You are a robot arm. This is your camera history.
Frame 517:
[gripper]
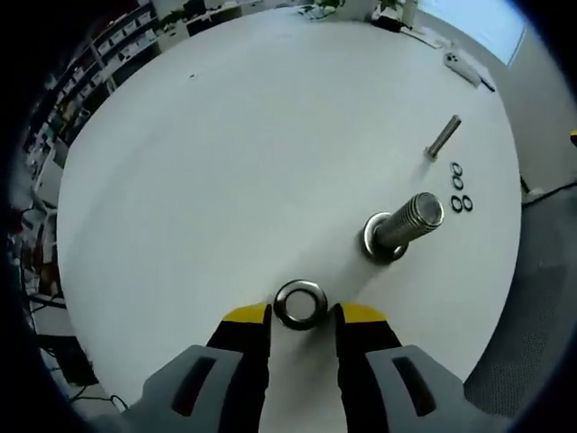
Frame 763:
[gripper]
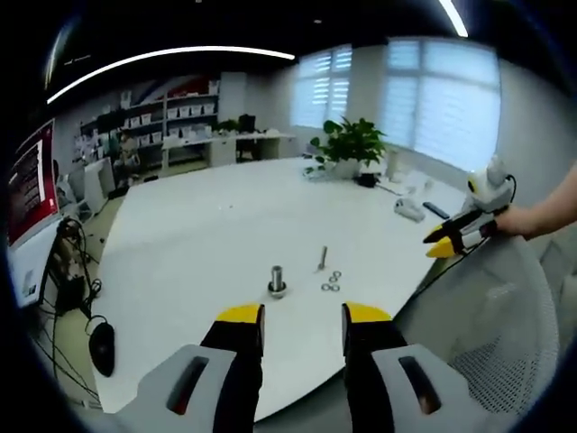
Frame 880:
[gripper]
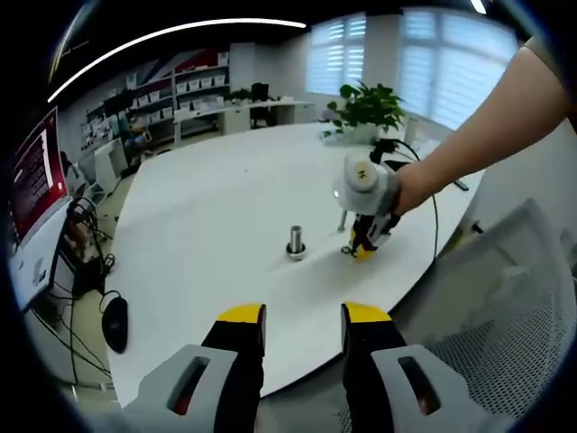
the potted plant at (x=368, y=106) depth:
78.2 cm
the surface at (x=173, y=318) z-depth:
23.5 cm
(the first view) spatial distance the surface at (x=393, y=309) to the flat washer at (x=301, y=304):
7.3 cm
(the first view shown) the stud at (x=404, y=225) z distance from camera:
9.1 cm
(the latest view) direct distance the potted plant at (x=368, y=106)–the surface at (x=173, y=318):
105.7 cm
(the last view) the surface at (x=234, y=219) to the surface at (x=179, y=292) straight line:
21.5 cm
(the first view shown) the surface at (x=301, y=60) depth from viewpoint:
23.7 cm
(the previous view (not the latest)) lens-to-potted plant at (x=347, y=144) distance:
92.0 cm
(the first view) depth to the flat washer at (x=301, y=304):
12.5 cm
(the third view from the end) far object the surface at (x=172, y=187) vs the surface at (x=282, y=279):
the surface at (x=172, y=187)
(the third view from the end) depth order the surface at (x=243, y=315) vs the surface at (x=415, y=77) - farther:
the surface at (x=415, y=77)
